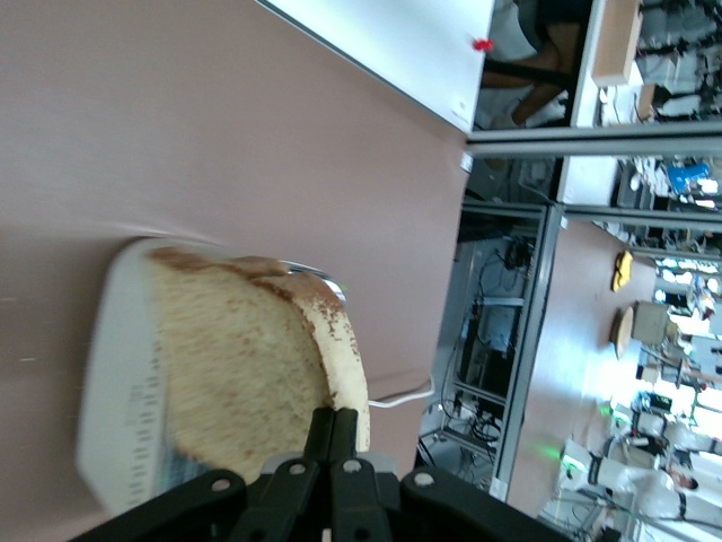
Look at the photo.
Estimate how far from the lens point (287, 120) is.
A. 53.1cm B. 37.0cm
A. 53.1cm
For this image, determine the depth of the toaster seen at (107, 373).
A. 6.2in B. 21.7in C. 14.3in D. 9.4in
C. 14.3in
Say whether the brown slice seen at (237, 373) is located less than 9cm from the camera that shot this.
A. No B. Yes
A. No
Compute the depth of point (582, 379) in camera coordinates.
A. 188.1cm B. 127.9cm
A. 188.1cm
